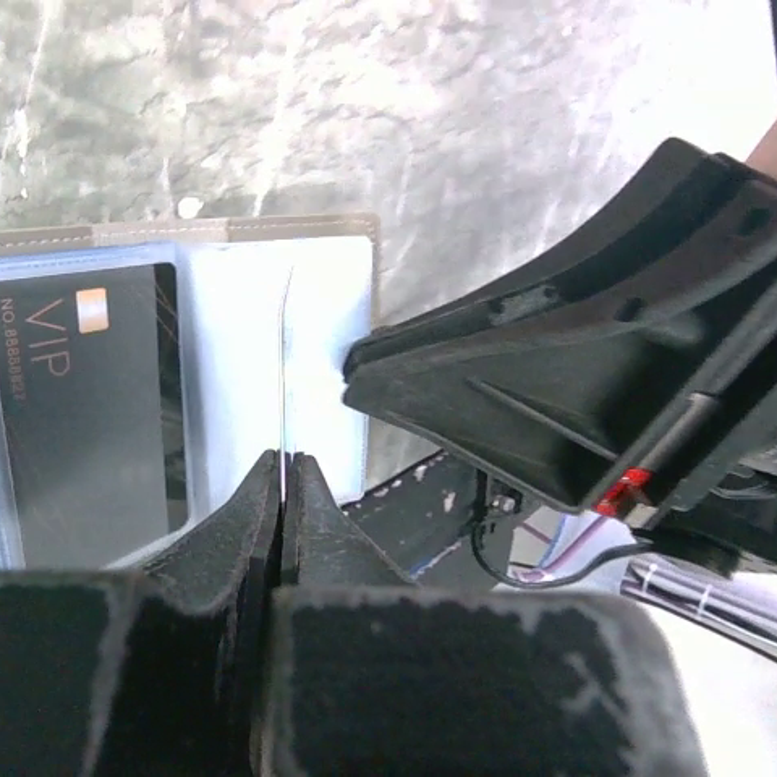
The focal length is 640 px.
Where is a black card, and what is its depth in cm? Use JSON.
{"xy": [83, 340], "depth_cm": 16.4}
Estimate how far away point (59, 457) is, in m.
0.17
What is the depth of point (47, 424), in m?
0.16
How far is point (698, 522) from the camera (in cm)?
33.5
